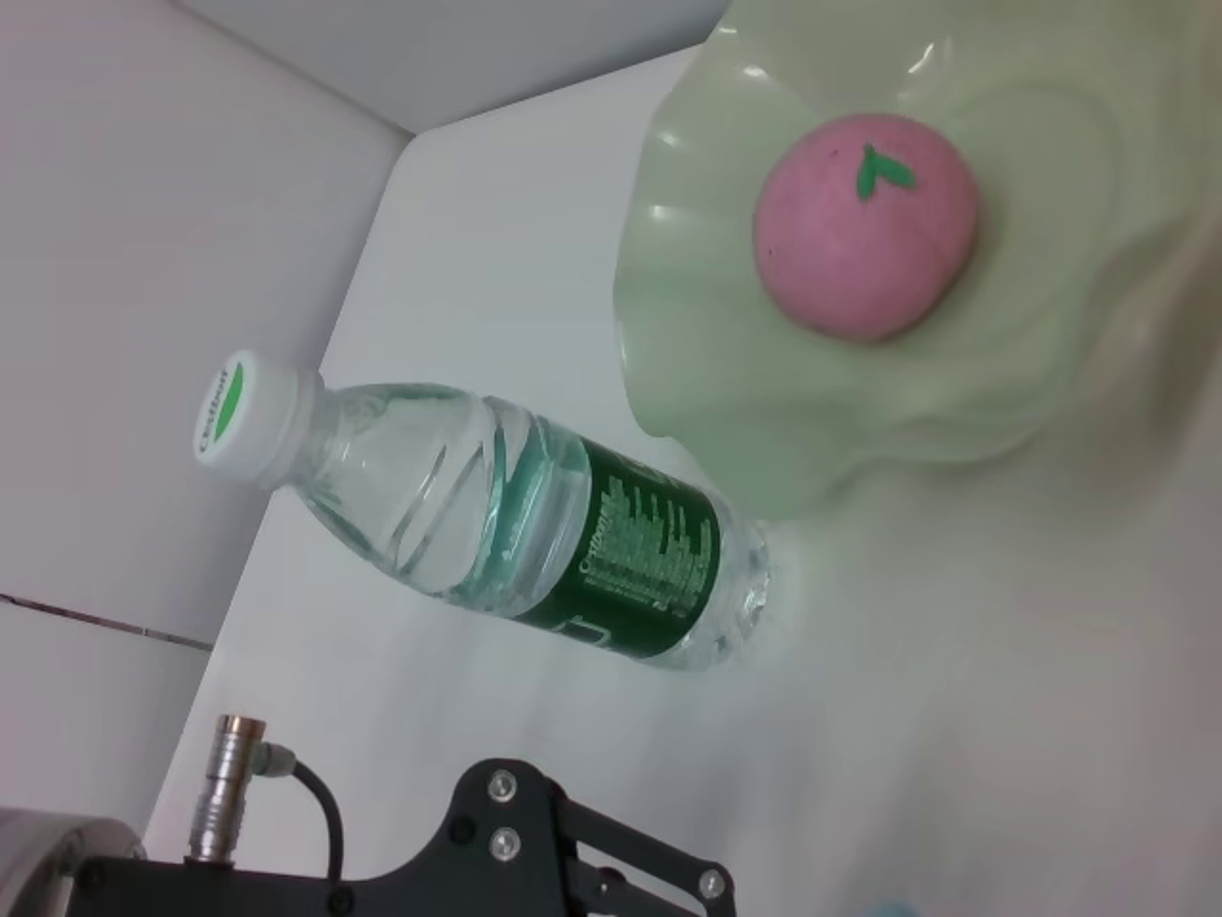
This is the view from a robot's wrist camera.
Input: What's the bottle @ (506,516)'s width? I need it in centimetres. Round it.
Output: 6 cm or so.
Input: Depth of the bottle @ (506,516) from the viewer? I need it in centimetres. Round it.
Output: 31 cm or so.
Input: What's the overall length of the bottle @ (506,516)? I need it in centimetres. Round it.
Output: It comes to about 18 cm.
